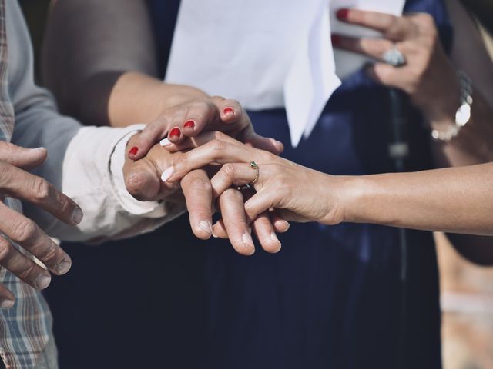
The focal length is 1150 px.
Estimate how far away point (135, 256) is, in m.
1.027
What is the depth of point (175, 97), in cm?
96.0
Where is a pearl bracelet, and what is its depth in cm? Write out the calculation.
Location: (460, 111)
Edges: (447, 141), (470, 78)
Apparent span = √((470 − 447)² + (141 − 78)²) = 67 px
Real span ≈ 6.0 cm
Depth = focal length × real span ÷ apparent span = 1150 × 6.0 ÷ 67 = 103.0 cm
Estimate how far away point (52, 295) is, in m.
1.056
